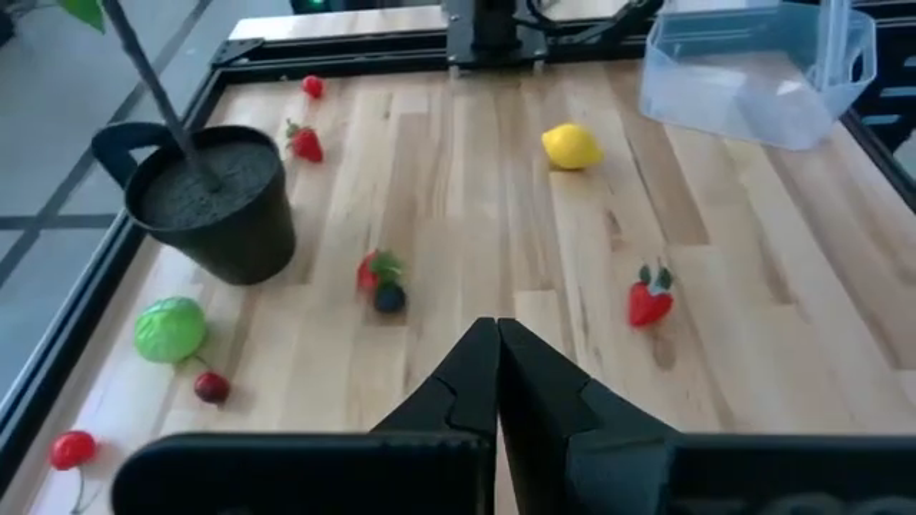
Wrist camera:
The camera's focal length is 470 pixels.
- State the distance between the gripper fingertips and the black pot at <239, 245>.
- 30.8 centimetres.
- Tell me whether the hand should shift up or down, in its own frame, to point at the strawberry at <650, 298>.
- Down.
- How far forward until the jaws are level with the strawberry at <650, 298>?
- 21.8 centimetres.
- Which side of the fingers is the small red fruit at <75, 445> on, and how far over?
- 27.6 centimetres to the left.
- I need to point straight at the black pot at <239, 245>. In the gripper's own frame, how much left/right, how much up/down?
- 18.3 centimetres to the left and 5.4 centimetres down.
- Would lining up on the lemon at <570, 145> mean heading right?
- Yep.
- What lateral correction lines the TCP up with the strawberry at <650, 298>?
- 12.9 centimetres to the right.
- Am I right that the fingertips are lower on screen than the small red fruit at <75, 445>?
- Nope.
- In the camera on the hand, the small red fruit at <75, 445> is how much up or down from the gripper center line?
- 17.0 centimetres down.
